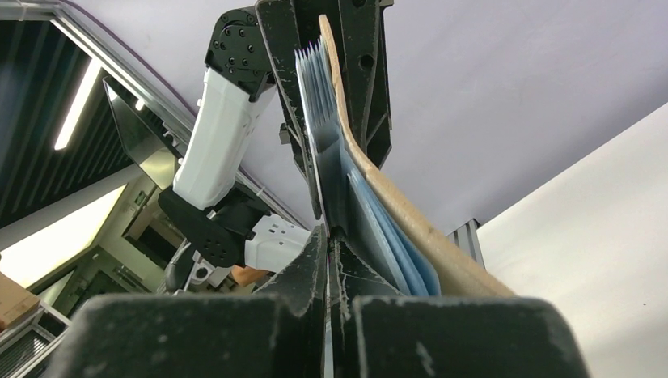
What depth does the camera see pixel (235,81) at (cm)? roughly 32 cm
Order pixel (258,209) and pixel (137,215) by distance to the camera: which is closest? pixel (258,209)
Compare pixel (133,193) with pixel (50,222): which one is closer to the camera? pixel (50,222)
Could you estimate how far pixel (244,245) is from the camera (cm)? roughly 43 cm
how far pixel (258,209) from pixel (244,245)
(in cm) roughly 5 cm
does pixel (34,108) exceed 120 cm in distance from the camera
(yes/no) yes
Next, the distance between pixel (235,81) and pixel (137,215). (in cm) roughly 547 cm
